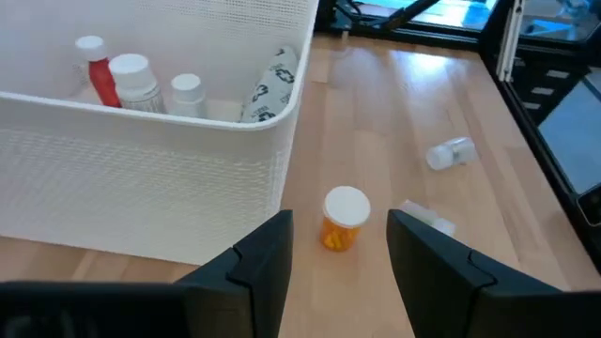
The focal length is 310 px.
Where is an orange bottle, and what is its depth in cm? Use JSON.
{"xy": [343, 218], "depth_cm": 29.9}
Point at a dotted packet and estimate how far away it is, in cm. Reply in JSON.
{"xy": [269, 84], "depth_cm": 34.2}
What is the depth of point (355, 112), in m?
0.505
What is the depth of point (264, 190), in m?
0.181
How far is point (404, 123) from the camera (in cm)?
49.7
